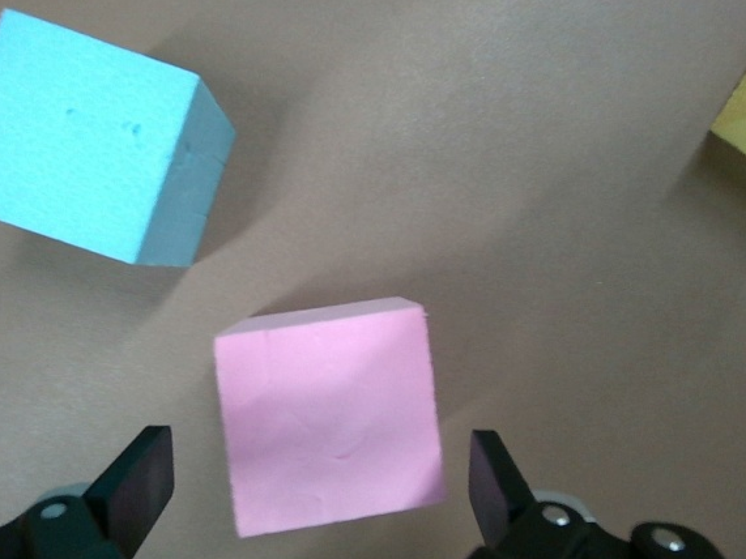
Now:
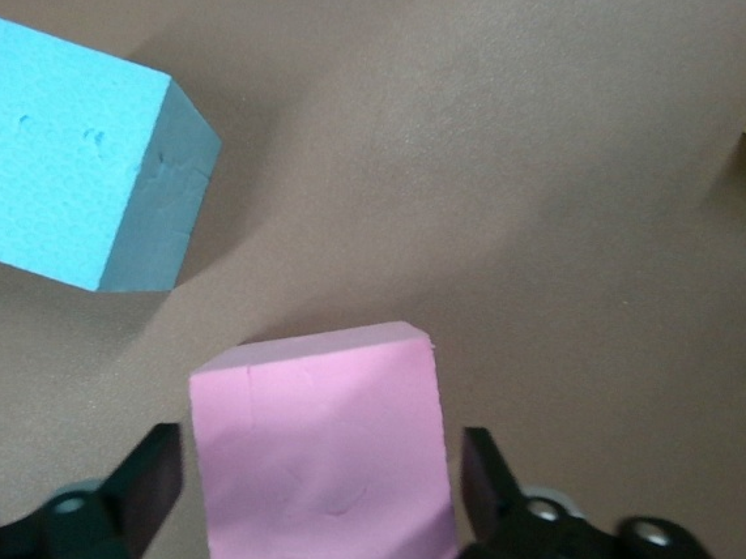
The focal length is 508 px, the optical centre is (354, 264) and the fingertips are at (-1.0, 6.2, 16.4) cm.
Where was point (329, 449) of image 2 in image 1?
[334, 402]
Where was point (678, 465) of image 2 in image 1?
[643, 428]
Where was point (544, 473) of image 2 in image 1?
[522, 435]
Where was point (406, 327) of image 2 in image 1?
[403, 300]
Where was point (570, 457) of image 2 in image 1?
[546, 421]
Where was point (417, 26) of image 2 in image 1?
[415, 28]
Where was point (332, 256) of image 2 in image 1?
[336, 237]
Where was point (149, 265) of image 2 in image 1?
[174, 243]
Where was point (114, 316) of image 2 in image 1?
[137, 290]
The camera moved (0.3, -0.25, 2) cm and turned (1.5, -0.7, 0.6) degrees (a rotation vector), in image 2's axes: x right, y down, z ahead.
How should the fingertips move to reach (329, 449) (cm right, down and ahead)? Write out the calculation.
Match in image 1: (334, 402)
Lens distortion: small
Without the rotation = (334, 402) rotated by (-1.5, 0.7, -0.6) degrees = (342, 417)
Parallax in y = 417 − 449 = -32 px
Pixels from centre = 417 − 264 = 153 px
Depth = (focal length × move down − pixels from centre × move ahead) ÷ parallax = (508 × (-0.25) − 153 × 2) ÷ (-32) = (-127 − 306) ÷ (-32) = -433 ÷ (-32) = 13.5 cm
Right of the camera = (x − centre x) × depth ÷ focal length = (329 − 354) × 13.5 ÷ 508 = -0.7 cm
Down from the camera = (y − centre y) × depth ÷ focal length = (449 − 264) × 13.5 ÷ 508 = 4.9 cm
From the fingertips = (right, down, depth) − fingertips = (-0.7, 4.9, 13.5) − (-1.0, 6.2, 16.4) = (0.3, -1.3, -2.9) cm
Between the fingers? maybe
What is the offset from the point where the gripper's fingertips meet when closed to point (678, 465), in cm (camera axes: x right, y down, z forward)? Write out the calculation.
Match in image 1: (643, 428)
Lens distortion: small
Without the rotation = (643, 428) rotated by (-1.5, 0.7, -0.6) degrees = (656, 441)
Parallax in y = 441 − 465 = -24 px
Pixels from centre = 441 − 264 = 177 px
Depth = (focal length × move down − pixels from centre × move ahead) ÷ parallax = (508 × (-0.25) − 177 × 2) ÷ (-24) = (-127 − 354) ÷ (-24) = -481 ÷ (-24) = 20.0 cm
Right of the camera ≈ 12.9 cm
Down from the camera ≈ 8.0 cm
From the fingertips = (right, down, depth) − fingertips = (12.9, 8.0, 20.0) − (-1.0, 6.2, 16.4) = (13.9, 1.8, 3.6) cm
Between the fingers? no
